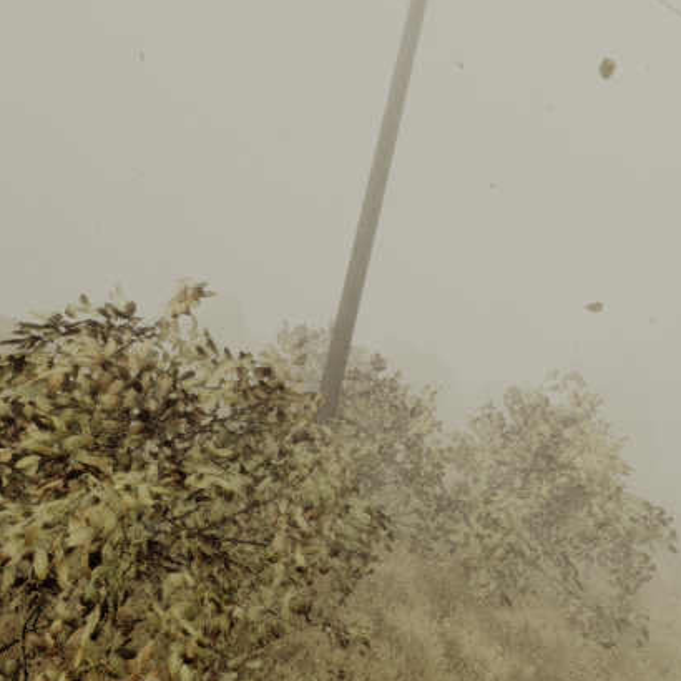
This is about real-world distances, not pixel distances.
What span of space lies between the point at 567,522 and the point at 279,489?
4043 mm

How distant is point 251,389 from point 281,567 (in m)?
1.18

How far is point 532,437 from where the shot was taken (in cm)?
758

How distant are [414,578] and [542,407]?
9.12 ft

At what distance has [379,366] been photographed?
7.46 metres

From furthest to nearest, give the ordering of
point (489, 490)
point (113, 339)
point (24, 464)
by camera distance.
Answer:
point (489, 490) → point (113, 339) → point (24, 464)

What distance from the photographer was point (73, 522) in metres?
2.45

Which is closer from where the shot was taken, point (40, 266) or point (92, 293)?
point (92, 293)

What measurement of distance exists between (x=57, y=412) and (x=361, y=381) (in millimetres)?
5145

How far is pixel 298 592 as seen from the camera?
3.74m

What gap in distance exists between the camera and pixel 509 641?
6176 mm

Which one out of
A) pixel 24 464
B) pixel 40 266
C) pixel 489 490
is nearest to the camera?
pixel 24 464

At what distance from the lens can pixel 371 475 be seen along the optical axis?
23.6ft

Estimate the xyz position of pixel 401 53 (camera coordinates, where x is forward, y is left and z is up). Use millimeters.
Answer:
(7508, -817, 4005)

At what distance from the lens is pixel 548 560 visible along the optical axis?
8.94 metres

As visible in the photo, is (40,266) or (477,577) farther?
(40,266)

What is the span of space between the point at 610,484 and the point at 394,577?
2.91m

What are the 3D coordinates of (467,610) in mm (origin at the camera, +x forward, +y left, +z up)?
(6158, -1417, -3066)

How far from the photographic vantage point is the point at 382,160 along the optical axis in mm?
7289

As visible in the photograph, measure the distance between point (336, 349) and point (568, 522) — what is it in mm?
3570

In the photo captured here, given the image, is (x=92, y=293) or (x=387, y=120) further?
(x=92, y=293)
